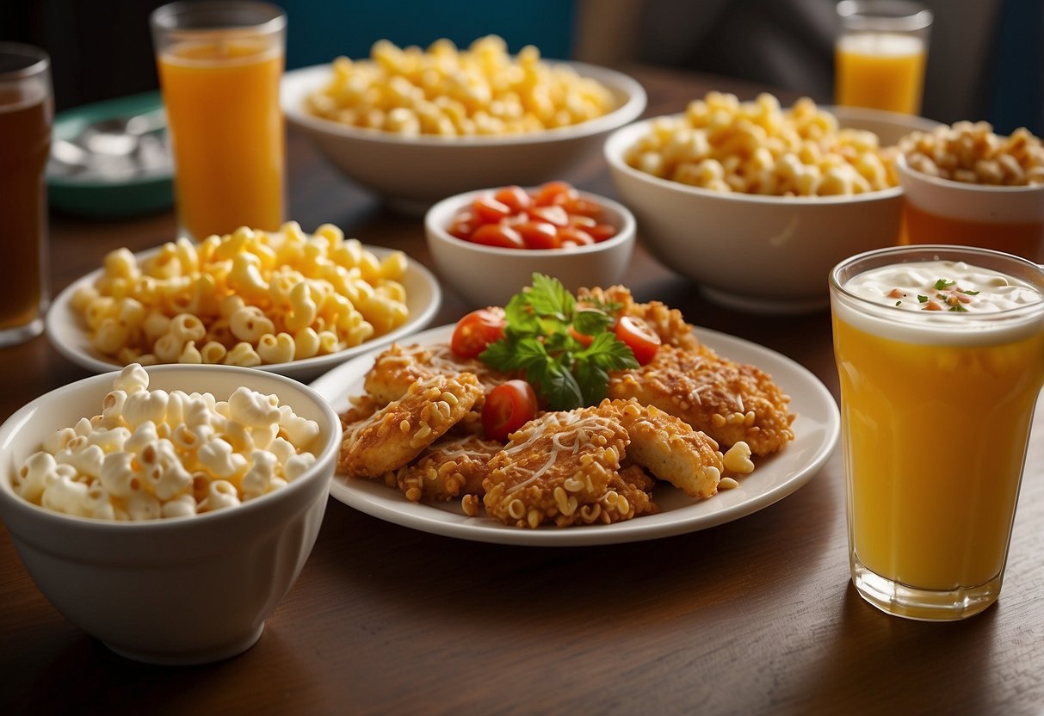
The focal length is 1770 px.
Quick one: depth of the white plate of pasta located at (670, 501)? 844 millimeters
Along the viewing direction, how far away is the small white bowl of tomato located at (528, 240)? 1053 millimeters
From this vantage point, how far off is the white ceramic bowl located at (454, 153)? 1199 millimeters
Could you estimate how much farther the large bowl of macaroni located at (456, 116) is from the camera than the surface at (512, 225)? 181 millimeters
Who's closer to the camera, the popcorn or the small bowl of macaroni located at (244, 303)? The popcorn
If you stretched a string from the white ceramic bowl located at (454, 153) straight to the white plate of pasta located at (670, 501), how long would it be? 428 millimeters
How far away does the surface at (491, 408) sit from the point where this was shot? 872 millimeters
